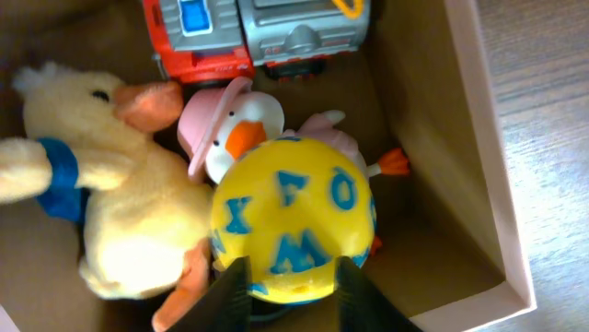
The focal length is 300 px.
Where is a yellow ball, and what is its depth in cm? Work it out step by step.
Position in the image: (293, 203)
Edge pixels: (250, 260), (351, 162)
Size in the image = sqrt((351 - 250)^2 + (260 - 162)^2) = 141 px
True size ≈ 4.9 cm
Distance from the camera = focal length * true size / size in the image = 300 * 4.9 / 141 = 10.4 cm
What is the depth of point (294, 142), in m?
0.11
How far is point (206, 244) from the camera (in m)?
0.14
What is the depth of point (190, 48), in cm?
11.4
